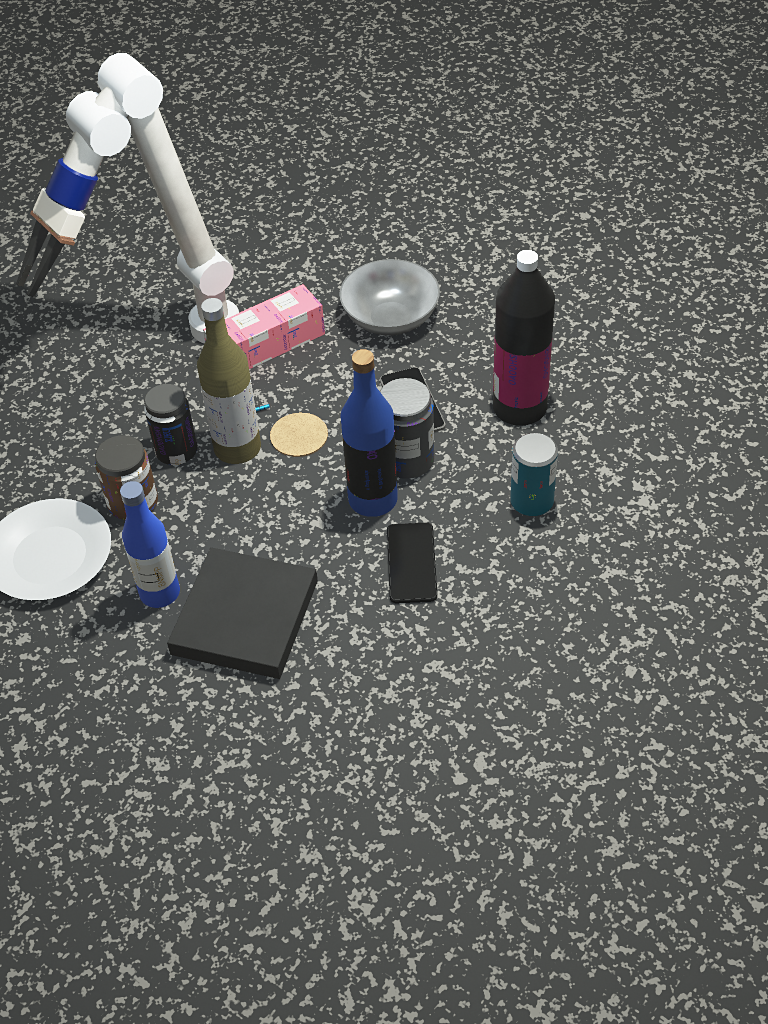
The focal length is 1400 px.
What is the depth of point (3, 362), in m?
2.38
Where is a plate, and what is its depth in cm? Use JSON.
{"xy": [51, 548], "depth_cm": 211.7}
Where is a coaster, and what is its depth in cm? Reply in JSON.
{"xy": [299, 434], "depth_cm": 224.4}
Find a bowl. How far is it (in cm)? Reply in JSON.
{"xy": [389, 296], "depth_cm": 243.8}
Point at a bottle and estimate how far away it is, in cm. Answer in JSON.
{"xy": [523, 343], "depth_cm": 210.3}
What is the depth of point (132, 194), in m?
2.66
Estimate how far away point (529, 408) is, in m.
2.21
